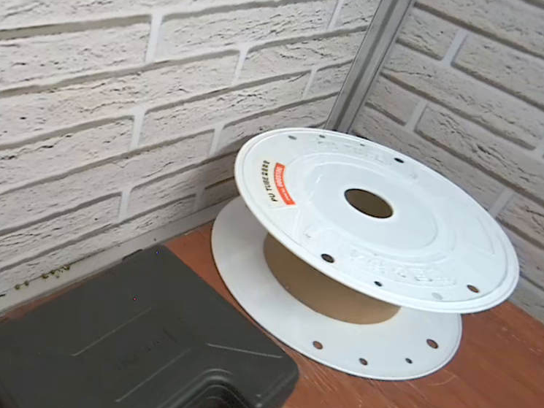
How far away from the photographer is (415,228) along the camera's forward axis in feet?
2.010

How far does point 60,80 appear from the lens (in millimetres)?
396

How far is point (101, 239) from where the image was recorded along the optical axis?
0.556m

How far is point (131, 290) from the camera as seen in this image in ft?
1.418

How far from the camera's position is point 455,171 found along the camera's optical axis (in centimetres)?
80.0

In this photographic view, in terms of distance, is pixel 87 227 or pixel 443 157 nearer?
pixel 87 227

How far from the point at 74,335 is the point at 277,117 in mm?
436

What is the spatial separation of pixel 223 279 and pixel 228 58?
0.768 feet

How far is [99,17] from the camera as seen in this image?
395 mm

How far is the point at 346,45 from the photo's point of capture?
2.496 ft

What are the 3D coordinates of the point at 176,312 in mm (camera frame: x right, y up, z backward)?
(-86, -91, -431)

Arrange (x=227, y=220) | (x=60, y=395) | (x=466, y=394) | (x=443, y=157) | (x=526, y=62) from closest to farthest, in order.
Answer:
(x=60, y=395), (x=466, y=394), (x=227, y=220), (x=526, y=62), (x=443, y=157)

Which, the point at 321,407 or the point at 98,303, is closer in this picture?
the point at 98,303

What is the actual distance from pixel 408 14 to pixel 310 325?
0.441m

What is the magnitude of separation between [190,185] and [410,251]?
0.258 meters

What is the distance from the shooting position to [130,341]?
1.294ft

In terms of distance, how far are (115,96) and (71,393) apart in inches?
10.22

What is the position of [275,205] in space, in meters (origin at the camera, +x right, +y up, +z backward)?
(-0.002, -0.003, -0.548)

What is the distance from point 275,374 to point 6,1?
13.70 inches

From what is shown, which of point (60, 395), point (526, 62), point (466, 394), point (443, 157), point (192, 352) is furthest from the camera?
point (443, 157)

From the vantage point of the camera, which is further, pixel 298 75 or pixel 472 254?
pixel 298 75

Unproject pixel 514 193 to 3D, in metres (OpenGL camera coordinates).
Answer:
(0.293, 0.009, -0.766)

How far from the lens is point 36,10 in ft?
1.129
